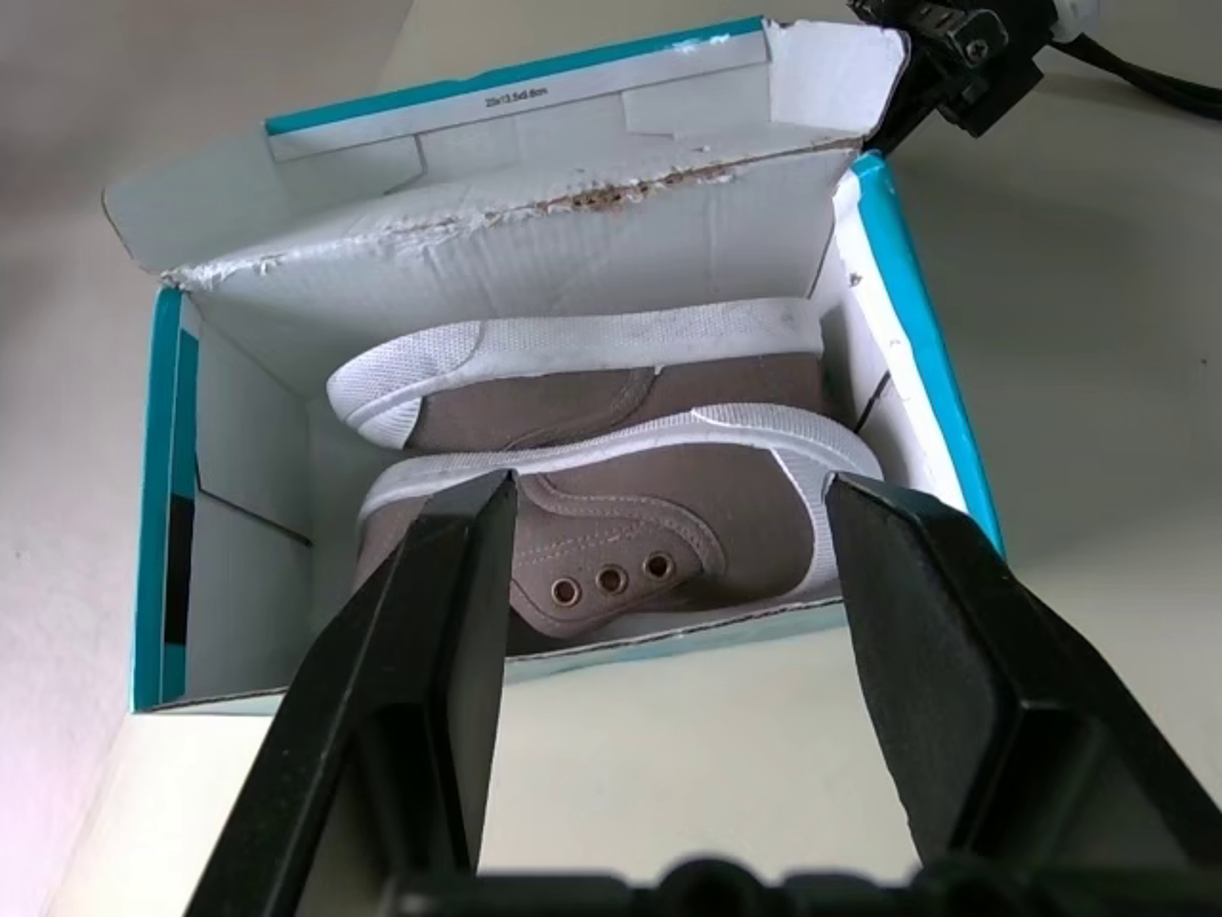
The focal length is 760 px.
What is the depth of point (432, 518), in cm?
8.0
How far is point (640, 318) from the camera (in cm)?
23.3
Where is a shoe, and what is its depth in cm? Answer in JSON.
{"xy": [690, 511], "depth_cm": 20.0}
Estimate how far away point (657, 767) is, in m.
0.240
